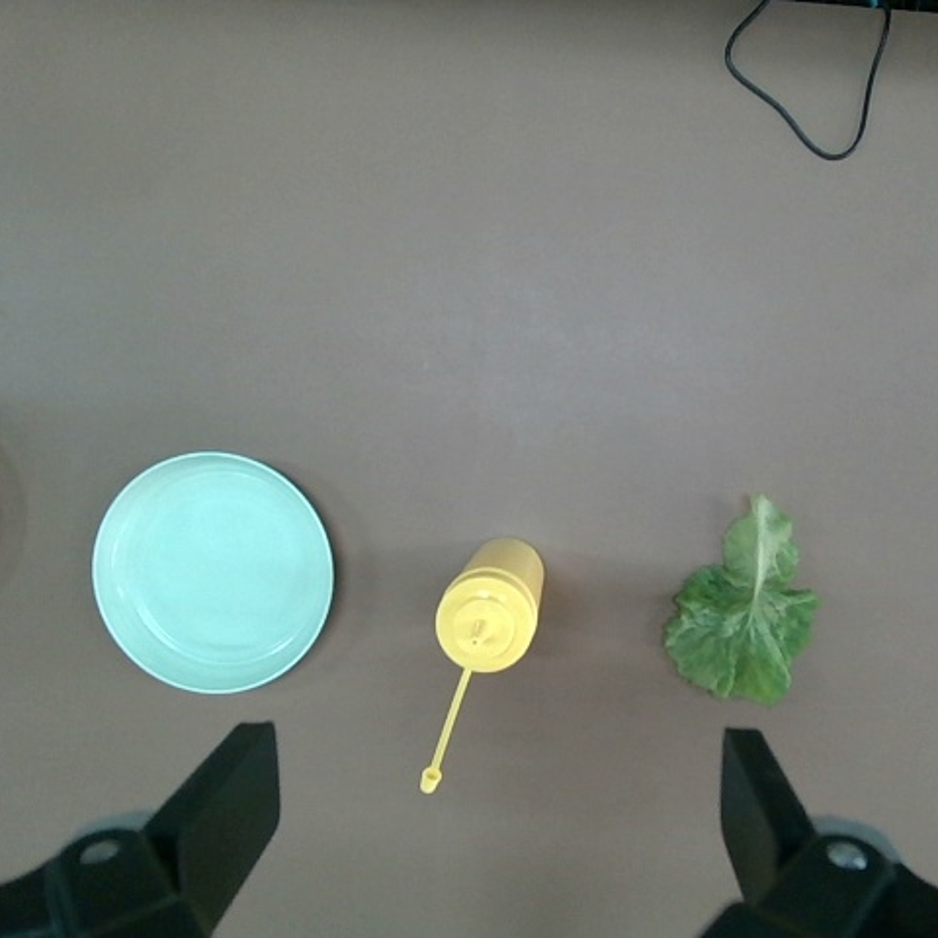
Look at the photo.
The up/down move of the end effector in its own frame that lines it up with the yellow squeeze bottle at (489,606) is 5.6 centimetres down.
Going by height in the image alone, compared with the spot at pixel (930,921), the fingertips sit higher.
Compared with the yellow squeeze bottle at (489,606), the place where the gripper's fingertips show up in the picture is lower.
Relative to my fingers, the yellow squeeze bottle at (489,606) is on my left.
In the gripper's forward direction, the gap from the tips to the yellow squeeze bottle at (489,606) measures 29.3 centimetres.
